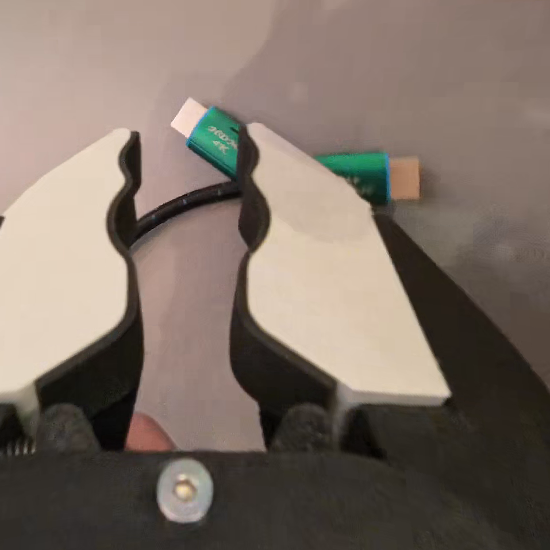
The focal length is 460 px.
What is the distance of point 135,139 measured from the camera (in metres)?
0.115

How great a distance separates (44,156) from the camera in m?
0.186

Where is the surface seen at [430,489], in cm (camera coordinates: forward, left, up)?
(6.0, -1.5, -2.1)

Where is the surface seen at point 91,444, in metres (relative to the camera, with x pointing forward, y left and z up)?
(0.059, 0.023, -0.020)

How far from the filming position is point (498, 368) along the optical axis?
0.077 meters

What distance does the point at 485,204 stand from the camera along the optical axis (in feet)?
0.587

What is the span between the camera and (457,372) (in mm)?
75

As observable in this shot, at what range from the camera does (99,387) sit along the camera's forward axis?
0.073 meters

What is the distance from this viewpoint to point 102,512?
52 millimetres

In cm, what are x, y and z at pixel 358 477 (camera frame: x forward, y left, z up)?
(5.9, -0.8, -2.0)

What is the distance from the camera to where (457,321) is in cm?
8.2

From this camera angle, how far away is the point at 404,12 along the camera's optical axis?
0.549ft
